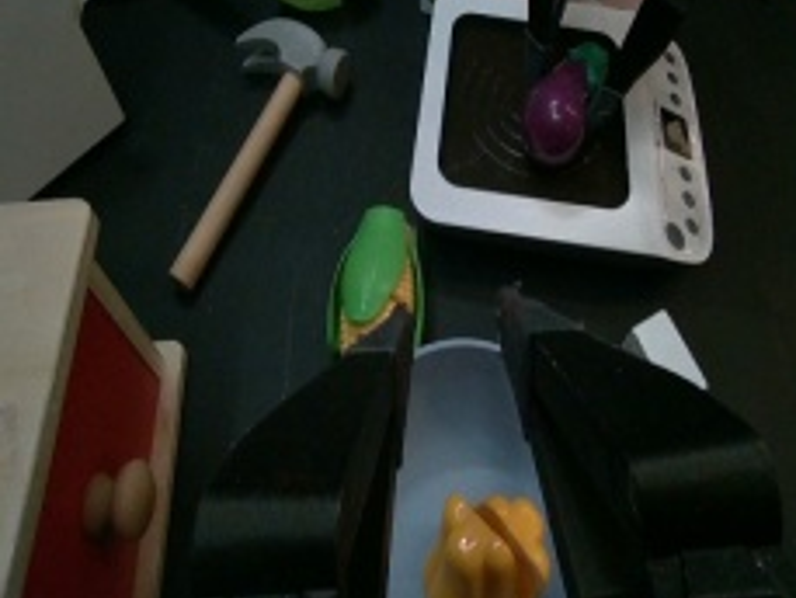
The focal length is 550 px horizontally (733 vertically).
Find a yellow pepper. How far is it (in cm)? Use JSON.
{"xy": [488, 575], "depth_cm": 19.8}
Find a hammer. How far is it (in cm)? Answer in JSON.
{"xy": [293, 50], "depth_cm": 36.1}
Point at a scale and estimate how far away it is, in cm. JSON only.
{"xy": [637, 186], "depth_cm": 31.6}
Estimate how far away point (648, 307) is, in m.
0.324
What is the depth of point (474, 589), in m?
0.198
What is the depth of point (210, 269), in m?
0.321
